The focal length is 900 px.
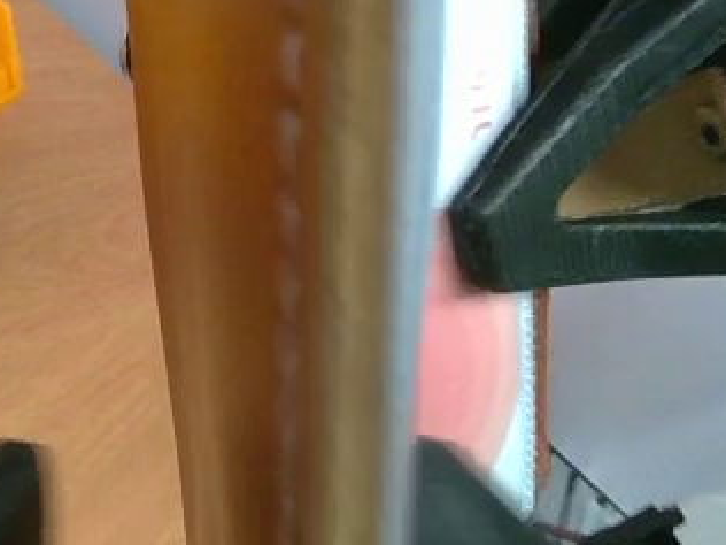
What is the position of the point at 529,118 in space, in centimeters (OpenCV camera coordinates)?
(2.5, -2.4, 14.2)

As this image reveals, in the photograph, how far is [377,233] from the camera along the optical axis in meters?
0.068

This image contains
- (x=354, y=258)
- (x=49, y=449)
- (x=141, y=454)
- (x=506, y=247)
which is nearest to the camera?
(x=354, y=258)

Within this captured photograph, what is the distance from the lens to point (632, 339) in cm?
78.3

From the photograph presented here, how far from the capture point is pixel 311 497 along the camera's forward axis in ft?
0.254

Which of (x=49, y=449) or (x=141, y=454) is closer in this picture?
(x=49, y=449)

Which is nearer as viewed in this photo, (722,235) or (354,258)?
(354,258)

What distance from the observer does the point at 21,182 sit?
591mm

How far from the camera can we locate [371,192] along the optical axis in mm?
66

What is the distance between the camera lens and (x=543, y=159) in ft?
0.453

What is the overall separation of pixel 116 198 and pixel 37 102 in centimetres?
11.1

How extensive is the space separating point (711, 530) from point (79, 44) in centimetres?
63.2

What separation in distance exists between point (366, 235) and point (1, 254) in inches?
20.01

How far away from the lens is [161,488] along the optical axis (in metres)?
0.485

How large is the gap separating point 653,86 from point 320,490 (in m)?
0.096

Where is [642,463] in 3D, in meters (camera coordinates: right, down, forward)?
(0.227, 0.155, 0.814)

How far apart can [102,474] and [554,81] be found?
0.383 meters

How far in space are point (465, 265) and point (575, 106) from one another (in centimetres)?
2.9

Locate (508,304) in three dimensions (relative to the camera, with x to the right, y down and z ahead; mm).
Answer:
(22, 5, 146)

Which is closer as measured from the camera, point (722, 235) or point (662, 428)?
point (722, 235)

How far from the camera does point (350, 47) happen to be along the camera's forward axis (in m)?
0.062

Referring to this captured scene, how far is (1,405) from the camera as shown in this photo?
0.447 metres

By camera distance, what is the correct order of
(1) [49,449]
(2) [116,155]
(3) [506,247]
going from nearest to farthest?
(3) [506,247]
(1) [49,449]
(2) [116,155]
